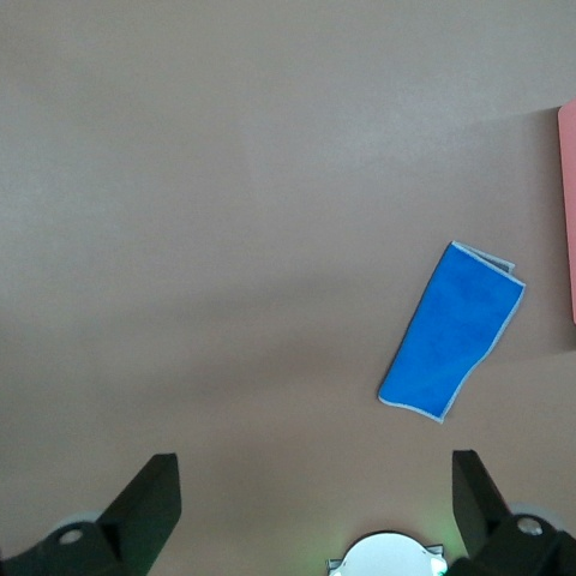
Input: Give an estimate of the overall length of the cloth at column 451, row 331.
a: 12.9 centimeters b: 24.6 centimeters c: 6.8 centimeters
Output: b: 24.6 centimeters
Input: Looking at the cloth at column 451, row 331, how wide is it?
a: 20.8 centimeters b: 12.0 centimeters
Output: b: 12.0 centimeters
